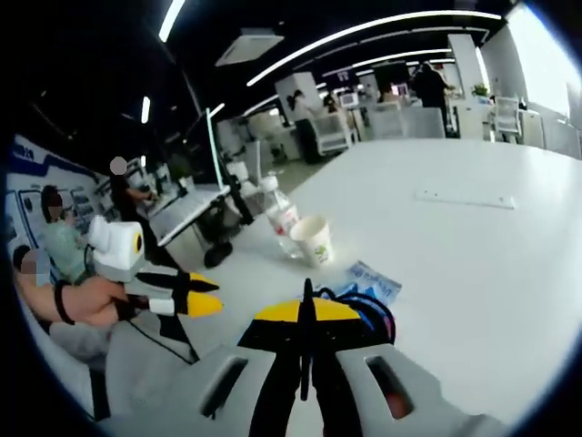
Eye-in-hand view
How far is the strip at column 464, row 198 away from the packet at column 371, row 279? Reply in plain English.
~34.0 centimetres
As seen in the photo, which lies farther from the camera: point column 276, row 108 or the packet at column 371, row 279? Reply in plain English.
I think point column 276, row 108.
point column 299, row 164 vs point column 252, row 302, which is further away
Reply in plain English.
Farther: point column 299, row 164
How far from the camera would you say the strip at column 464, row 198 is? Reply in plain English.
I'd say 35.1 centimetres.
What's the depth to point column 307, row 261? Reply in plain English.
Somewhere near 36.6 centimetres.
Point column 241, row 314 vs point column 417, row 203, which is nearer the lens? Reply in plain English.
It looks like point column 241, row 314 is nearer.
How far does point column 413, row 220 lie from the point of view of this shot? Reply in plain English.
Depth: 37.0 centimetres.
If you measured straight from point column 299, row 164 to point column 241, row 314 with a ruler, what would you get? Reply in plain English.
373.1 centimetres
